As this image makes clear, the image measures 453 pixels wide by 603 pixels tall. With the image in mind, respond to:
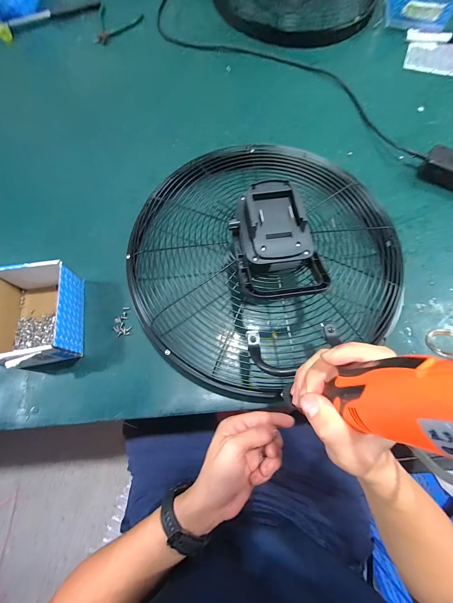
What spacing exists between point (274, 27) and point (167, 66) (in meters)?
0.308

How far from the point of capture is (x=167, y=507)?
0.935 ft

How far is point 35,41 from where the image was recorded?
0.599m

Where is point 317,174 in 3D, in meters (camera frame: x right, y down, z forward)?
(0.153, -0.214, 0.429)

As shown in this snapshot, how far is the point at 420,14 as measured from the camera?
1.965 ft

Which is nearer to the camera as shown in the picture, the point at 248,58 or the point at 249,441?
the point at 249,441

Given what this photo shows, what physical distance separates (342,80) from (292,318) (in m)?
0.589

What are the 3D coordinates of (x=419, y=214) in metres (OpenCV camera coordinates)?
(0.366, -0.165, 0.482)

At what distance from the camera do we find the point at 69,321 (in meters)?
0.363

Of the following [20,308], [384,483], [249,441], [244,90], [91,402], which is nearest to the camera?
[384,483]

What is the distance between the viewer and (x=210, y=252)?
447mm

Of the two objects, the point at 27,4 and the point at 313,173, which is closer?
the point at 313,173

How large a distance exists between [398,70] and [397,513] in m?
0.867

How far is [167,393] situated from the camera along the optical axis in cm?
37.3

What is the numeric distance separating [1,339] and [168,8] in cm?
86.6

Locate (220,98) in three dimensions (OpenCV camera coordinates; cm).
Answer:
(-1.4, -45.1, 56.5)

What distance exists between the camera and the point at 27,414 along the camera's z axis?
359mm

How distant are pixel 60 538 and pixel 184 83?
144.2cm

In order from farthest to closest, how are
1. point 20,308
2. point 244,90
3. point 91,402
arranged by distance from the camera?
point 244,90, point 20,308, point 91,402

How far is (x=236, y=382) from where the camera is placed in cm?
38.2

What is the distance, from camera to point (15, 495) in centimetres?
92.3

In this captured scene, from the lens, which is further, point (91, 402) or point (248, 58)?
point (248, 58)

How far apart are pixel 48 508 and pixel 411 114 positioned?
1.604m
